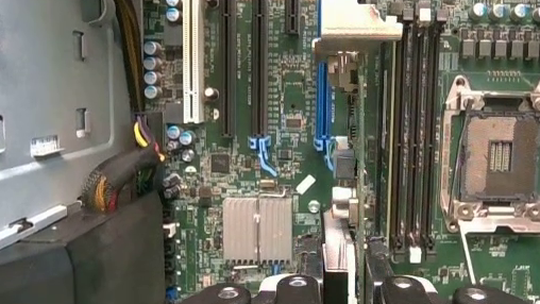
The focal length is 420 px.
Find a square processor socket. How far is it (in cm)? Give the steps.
Location: (504, 150)
Opposite edges: (503, 113), (503, 201)
Size in the image = 201 - 113 = 88 px
Actual size ≈ 5.8 cm
Distance from the camera = focal length · actual size / size in the image = 420 · 5.8 / 88 = 27.7 cm
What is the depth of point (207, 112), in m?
0.27
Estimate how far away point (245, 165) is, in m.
0.27
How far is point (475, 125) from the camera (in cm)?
26.9
